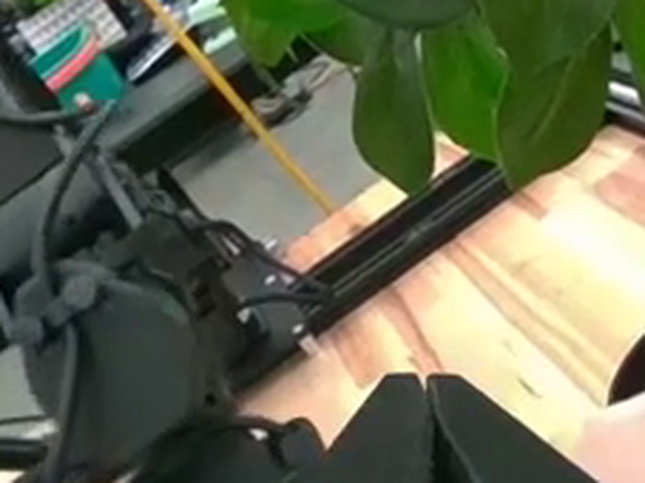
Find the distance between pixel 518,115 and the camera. 7.7 in
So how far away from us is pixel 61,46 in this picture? 46.6 in
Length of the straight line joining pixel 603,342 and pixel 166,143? 26.2 in
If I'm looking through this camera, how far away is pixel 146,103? 45.1 in
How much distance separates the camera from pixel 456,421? 3.5 in
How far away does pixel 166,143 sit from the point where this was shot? 43.2 in
